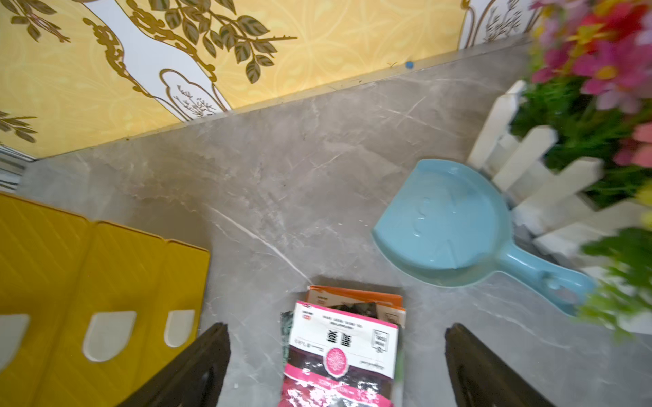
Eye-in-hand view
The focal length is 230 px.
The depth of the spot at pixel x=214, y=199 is 38.0 centimetres.
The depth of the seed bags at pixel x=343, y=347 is 23.4 centimetres.
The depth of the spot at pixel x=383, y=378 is 21.9 centimetres.
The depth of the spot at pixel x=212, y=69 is 39.2 centimetres.
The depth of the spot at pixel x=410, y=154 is 32.7 centimetres.
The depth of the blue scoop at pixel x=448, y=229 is 27.8 centimetres.
